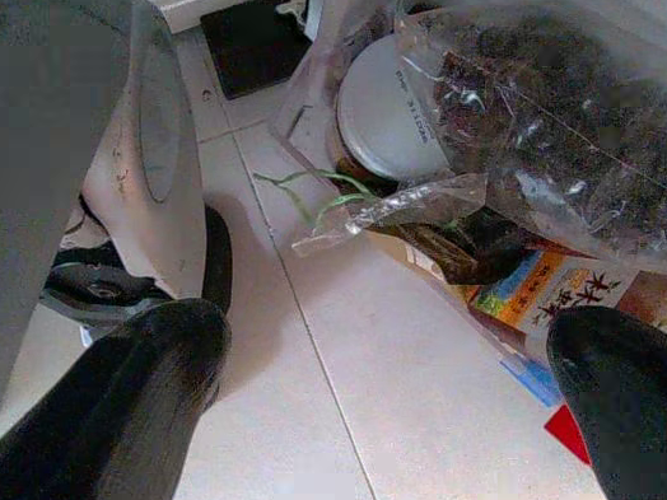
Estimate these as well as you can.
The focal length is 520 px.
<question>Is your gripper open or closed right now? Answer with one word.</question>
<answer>Open</answer>
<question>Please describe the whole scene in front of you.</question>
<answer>You are looking down at a pale tiled floor, with your two dark gripper fingers reaching in from the lower corners. On the right there is a clear plastic bag holding something dark brown, next to a container with a round white lid and some colourful printed packaging. On the left stands a light-coloured plastic object with a dark base, and a flat black item lies on the floor near the top.</answer>
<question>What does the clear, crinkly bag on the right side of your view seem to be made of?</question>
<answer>It seems to be made of thin, transparent plastic.</answer>
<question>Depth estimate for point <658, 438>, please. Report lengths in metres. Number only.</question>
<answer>0.068</answer>
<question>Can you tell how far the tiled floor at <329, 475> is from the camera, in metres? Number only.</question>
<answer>0.535</answer>
